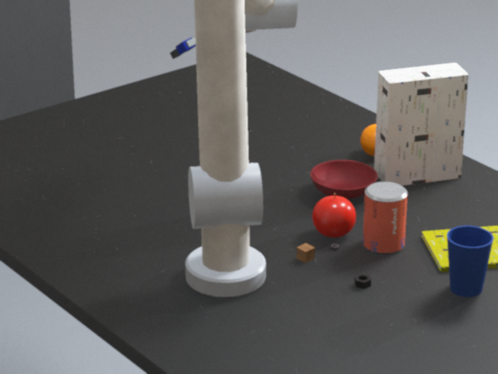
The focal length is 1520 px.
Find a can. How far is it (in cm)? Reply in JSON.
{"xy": [384, 217], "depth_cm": 264.4}
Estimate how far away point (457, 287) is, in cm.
254.7
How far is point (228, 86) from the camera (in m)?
2.447
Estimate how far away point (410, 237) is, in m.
2.738
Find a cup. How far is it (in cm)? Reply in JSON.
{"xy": [468, 259], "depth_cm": 250.7}
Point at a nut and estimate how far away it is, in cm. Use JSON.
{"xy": [362, 281], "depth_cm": 256.9}
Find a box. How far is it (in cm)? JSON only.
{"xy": [420, 124], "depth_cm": 287.3}
